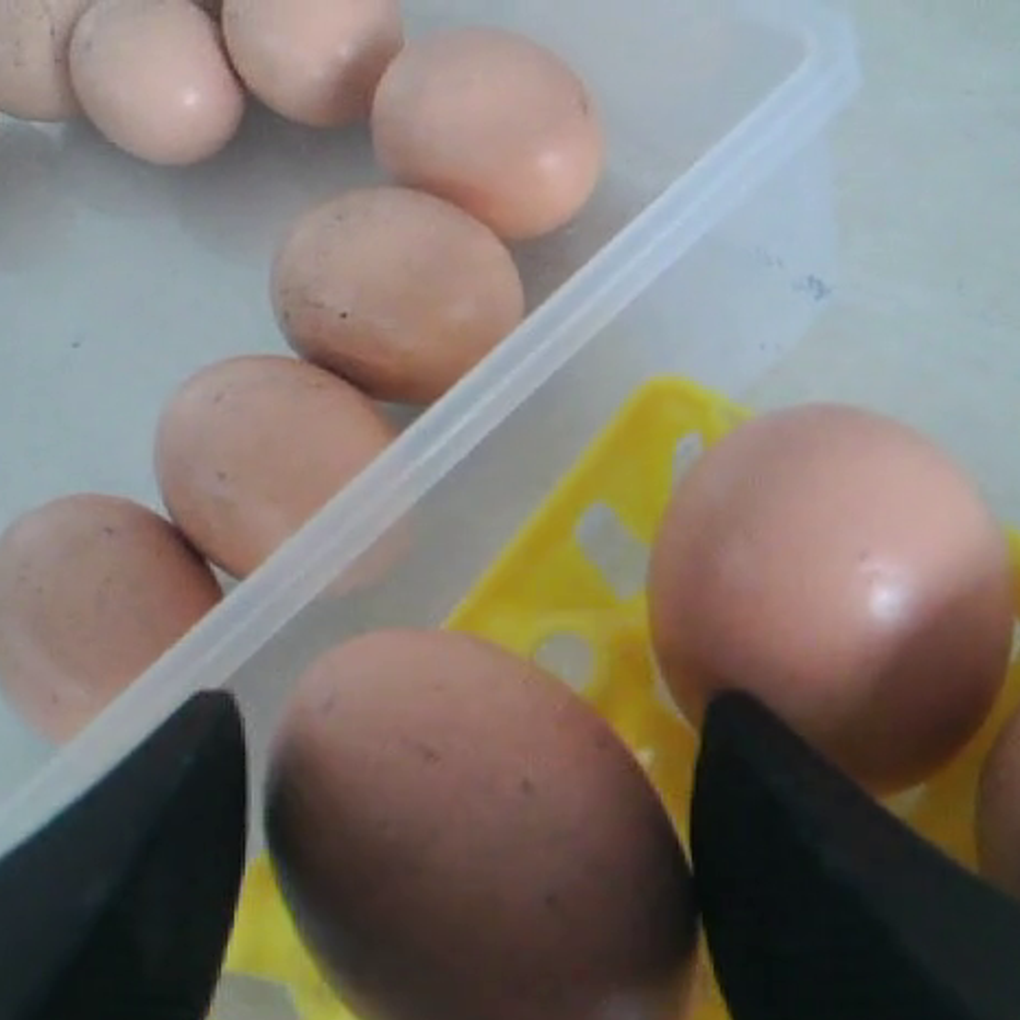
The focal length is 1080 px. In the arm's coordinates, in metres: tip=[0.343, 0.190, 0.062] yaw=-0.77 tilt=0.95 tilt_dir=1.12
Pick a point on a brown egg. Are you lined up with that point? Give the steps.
Brown egg: pixel (473, 843)
Spot straight below the gripper: (475, 766)
Offset right in the image ≈ 0.008 m
Offset up in the image ≈ -0.012 m
Image right, in the arm's axes = (cos(yaw), sin(yaw)) = (cos(-0.77), sin(-0.77)) = (0.718, -0.696)
Image up, in the arm's axes = (-sin(yaw), cos(yaw)) = (0.696, 0.718)
Move = offset right * image right + offset up * image up = 0.008 * (0.718, -0.696) + (-0.012) * (0.696, 0.718) = (-0.003, -0.014) m
Goal = tip + move = (0.343, 0.190) + (-0.003, -0.014) = (0.340, 0.176) m
Length of the move = sqrt((-0.003)^2 + (-0.014)^2) = 0.014 m
Lined up (within 0.02 m)? 0.014 < 0.02, so yes
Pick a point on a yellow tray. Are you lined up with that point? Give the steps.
Yellow tray: pixel (594, 548)
Spot straight below the gripper: (475, 766)
Offset right in the image ≈ 0.004 m
Offset up in the image ≈ 0.045 m
Image right, in the arm's axes = (cos(yaw), sin(yaw)) = (cos(-0.77), sin(-0.77)) = (0.718, -0.696)
Image up, in the arm's axes = (-sin(yaw), cos(yaw)) = (0.696, 0.718)
Move = offset right * image right + offset up * image up = 0.004 * (0.718, -0.696) + 0.045 * (0.696, 0.718) = (0.034, 0.030) m
Goal = tip + move = (0.343, 0.190) + (0.034, 0.030) = (0.377, 0.220) m
Length of the move = sqrt(0.034^2 + 0.030^2) = 0.045 m
Lined up (within 0.02 m)? 0.045 >= 0.02, so no
